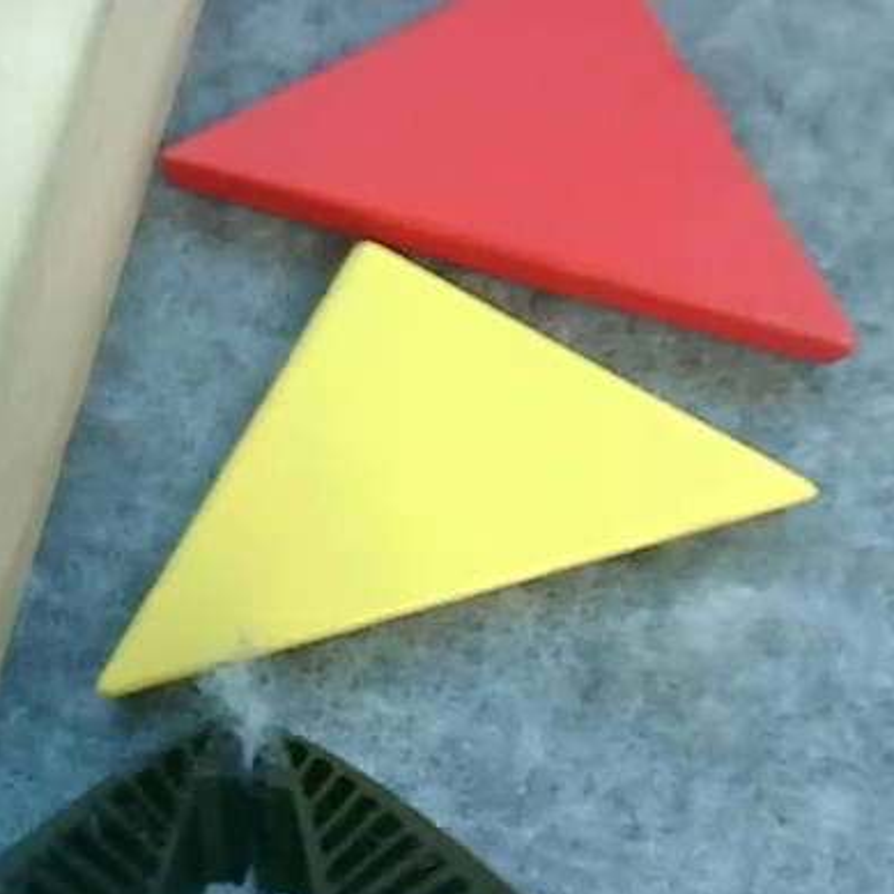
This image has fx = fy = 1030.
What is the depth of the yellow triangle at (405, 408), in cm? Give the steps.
True size ≈ 4.8 cm
Opposite edges: (359, 246), (460, 599)
Size in pixels = sqrt((460 - 359)^2 + (599 - 246)^2) = 367 px
Depth = focal length * true size / size in pixels = 1030 * 4.8 / 367 = 13.5 cm
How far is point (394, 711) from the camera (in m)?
0.136
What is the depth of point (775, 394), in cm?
14.4
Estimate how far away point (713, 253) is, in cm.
13.7
